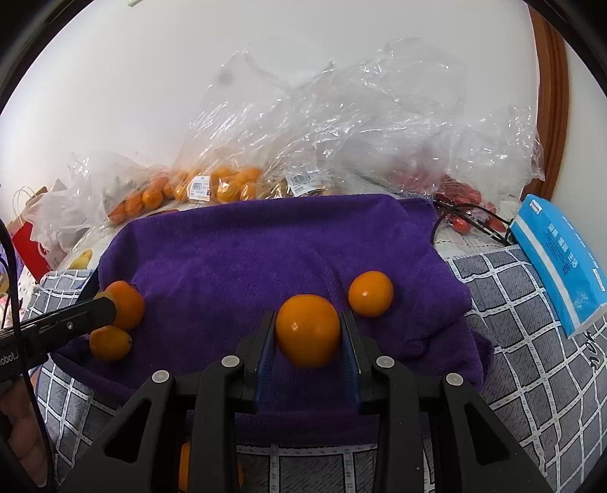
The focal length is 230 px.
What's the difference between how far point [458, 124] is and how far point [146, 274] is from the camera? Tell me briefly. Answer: Approximately 8.3 centimetres.
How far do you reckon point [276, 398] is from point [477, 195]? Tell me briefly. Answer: approx 32.2 centimetres
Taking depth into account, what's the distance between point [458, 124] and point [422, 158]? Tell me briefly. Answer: About 19.8 centimetres.
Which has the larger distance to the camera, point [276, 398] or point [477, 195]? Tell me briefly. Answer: Point [477, 195].
